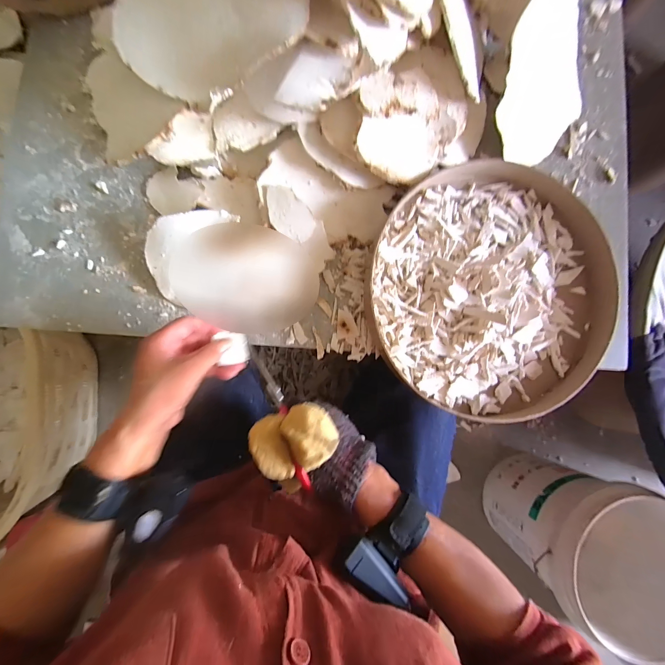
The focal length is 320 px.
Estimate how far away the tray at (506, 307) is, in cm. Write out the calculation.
Edge pixels: (497, 158), (497, 424)
Actual size ~ 33.1 cm
Size in the image = 424 - 158 = 266 px
Depth = focal length * actual size / size in the image = 320 * 33.1 / 266 = 39.8 cm
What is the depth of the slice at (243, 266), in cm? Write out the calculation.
Edge pixels: (146, 240), (317, 300)
Actual size ~ 21.8 cm
Size in the image = sqrt((317 - 146)**2 + (300 - 240)**2) = 181 px
Depth = focal length * actual size / size in the image = 320 * 21.8 / 181 = 38.5 cm
